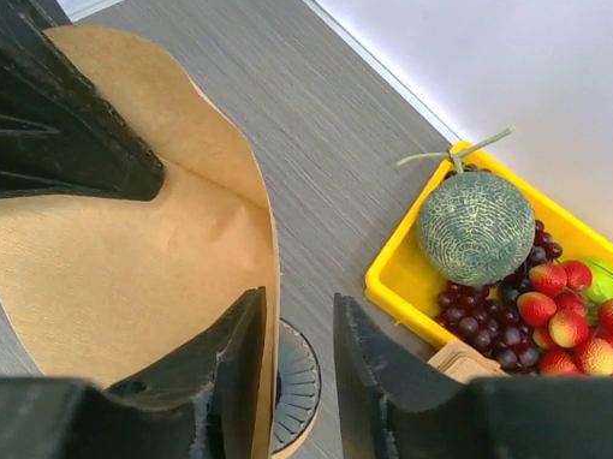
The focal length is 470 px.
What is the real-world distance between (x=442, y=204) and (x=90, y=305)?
38.6cm

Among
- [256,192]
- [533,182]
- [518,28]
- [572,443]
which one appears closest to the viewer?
[572,443]

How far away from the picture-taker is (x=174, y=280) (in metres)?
0.158

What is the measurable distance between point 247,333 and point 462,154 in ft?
1.697

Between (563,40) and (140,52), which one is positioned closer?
(140,52)

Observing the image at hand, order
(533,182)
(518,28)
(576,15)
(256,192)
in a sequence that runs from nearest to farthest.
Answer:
(256,192)
(576,15)
(518,28)
(533,182)

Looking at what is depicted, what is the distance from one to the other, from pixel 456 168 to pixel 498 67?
5.51 inches

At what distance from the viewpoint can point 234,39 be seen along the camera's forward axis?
0.668 meters

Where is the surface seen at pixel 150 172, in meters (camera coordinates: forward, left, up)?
(0.141, 0.046, 0.017)

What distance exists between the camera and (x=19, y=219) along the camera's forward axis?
0.146 metres

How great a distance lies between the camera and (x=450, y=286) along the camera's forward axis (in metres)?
0.539

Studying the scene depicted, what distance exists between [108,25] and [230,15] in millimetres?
167

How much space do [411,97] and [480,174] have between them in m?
0.248

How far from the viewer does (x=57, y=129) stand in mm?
118

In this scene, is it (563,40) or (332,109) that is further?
(332,109)

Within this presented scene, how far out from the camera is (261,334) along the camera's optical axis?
0.444 ft

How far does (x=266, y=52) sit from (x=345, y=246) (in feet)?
1.004

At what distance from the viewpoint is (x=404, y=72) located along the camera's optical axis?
700mm

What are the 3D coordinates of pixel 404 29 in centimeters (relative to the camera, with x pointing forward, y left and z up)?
(65.7, -13.5, 27.6)

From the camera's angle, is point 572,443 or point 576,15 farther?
point 576,15

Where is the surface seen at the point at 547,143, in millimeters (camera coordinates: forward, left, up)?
(600, -307, 109)

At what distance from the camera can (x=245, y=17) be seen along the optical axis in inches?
27.11

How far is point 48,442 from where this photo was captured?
0.031 metres
